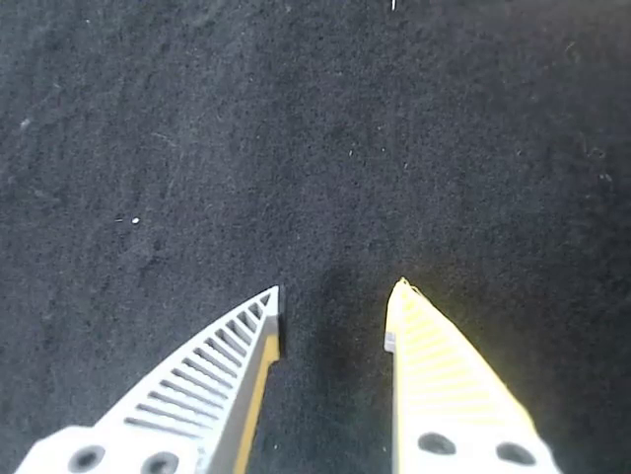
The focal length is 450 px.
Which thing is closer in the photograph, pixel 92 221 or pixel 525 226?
pixel 525 226

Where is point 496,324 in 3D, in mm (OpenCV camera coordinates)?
(55, 27, 130)

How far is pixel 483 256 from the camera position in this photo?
0.436ft

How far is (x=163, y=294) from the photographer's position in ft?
0.505

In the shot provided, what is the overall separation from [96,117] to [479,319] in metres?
0.149

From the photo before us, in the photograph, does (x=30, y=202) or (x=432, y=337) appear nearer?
(x=432, y=337)

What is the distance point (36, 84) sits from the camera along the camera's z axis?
6.85 inches

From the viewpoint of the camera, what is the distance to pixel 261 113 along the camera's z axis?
152 millimetres

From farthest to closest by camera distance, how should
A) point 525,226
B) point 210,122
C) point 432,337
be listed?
point 210,122 > point 525,226 > point 432,337

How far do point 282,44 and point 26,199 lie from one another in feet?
0.366

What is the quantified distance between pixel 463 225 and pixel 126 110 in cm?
12.4

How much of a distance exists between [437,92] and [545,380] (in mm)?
90

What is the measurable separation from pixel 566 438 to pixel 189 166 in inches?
5.56

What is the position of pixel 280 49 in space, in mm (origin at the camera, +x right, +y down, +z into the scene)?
(-8, -62, 153)

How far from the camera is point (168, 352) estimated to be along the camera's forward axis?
15.1 cm

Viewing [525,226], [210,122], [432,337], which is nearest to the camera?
[432,337]

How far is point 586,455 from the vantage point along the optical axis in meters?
0.122

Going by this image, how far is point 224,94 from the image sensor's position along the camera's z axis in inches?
6.15

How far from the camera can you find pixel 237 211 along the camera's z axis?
0.151 meters

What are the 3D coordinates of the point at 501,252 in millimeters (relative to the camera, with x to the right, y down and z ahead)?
(58, 6, 132)

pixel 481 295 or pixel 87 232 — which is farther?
pixel 87 232

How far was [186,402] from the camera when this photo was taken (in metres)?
0.087
